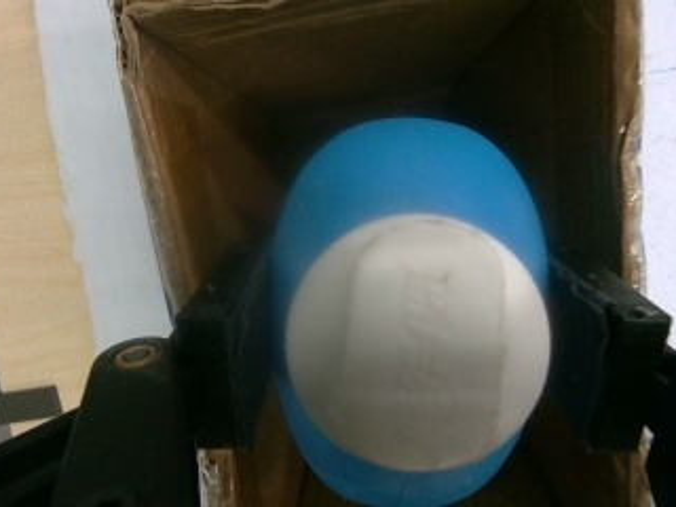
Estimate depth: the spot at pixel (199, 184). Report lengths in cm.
11.4 cm, roughly.
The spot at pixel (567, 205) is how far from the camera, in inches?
I'd estimate 4.2 in.
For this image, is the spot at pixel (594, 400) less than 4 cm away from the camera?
nope
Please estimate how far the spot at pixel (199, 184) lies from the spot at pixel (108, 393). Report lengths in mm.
63 mm or so.
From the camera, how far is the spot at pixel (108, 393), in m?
Depth: 0.062 m.
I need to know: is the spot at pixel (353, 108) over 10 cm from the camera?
yep
